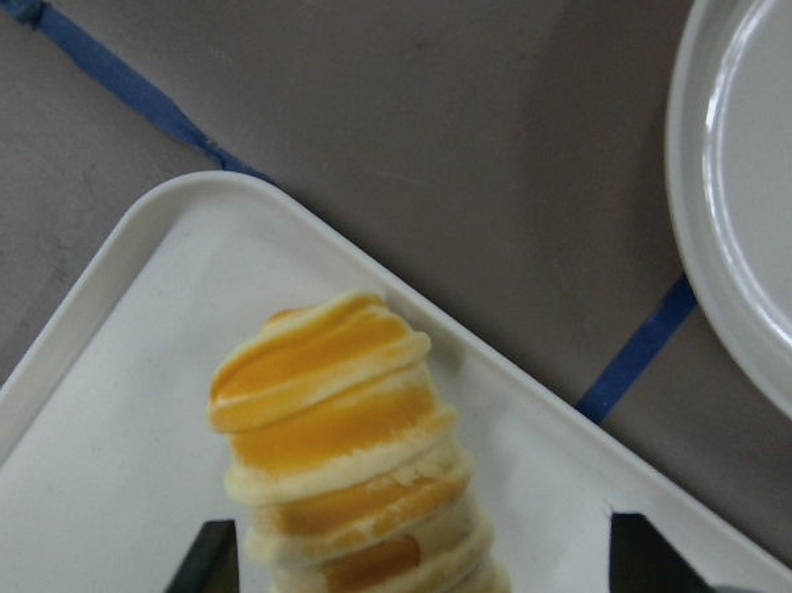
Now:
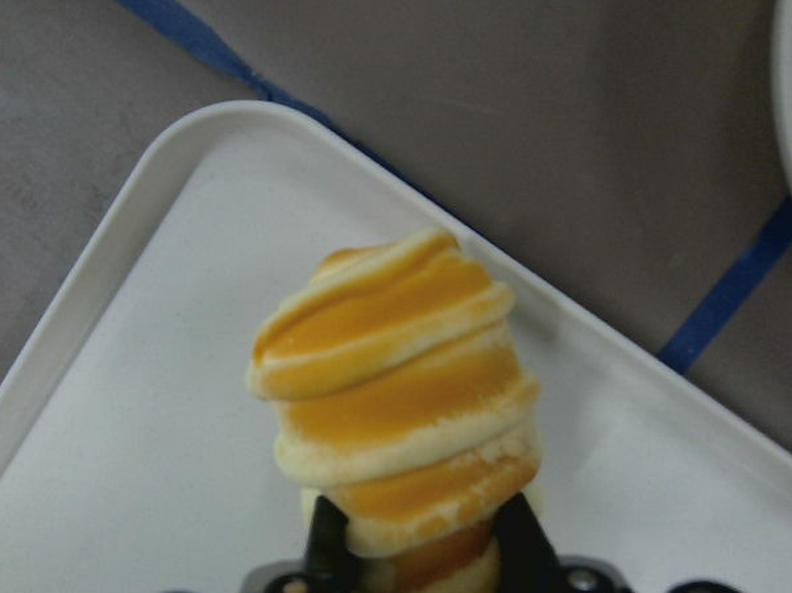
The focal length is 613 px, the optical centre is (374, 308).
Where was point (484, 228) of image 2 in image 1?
[416, 287]
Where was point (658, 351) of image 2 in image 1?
[576, 401]
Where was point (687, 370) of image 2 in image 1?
[601, 420]
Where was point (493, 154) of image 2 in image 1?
[426, 221]
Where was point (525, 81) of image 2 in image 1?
[455, 156]
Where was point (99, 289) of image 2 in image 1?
[58, 334]
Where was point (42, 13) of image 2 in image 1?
[15, 80]
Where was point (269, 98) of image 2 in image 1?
[223, 164]
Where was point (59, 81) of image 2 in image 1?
[29, 141]
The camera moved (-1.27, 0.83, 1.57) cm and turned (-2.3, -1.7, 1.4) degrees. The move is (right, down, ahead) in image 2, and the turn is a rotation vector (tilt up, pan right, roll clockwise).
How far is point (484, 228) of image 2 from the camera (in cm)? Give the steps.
Same point in image 1: (416, 287)
Lens distortion: small
Without the rotation = (416, 287) rotated by (2.3, 1.7, -1.4) degrees = (434, 261)
Disparity in x = 434 - 484 = -50 px
Pixels from centre = 434 - 374 = 60 px
Depth = (focal length * move right - pixels from centre * move ahead) / disparity = (613 * (-1.27) - 60 * 1.57) / (-50) = (-778.51 - 94.2) / (-50) = -872.71 / (-50) = 17.5 cm
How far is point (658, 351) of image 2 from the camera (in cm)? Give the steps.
Same point in image 1: (576, 401)
Lens distortion: small
Without the rotation = (576, 401) rotated by (2.3, 1.7, -1.4) degrees = (597, 372)
Disparity in x = 597 - 658 = -61 px
Pixels from centre = 597 - 374 = 223 px
Depth = (focal length * move right - pixels from centre * move ahead) / disparity = (613 * (-1.27) - 223 * 1.57) / (-61) = (-778.51 - 350.11) / (-61) = -1128.62 / (-61) = 18.5 cm
